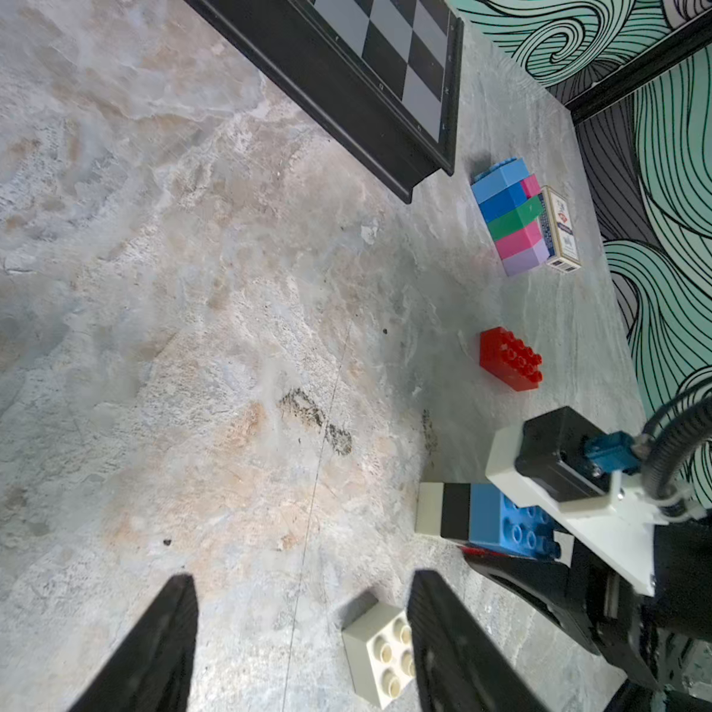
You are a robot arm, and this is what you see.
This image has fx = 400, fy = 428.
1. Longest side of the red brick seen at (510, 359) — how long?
Probably 7.0 centimetres.
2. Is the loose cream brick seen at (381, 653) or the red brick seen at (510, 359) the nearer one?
The loose cream brick, it seems.
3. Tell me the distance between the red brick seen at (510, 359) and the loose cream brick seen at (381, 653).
~24.5 centimetres
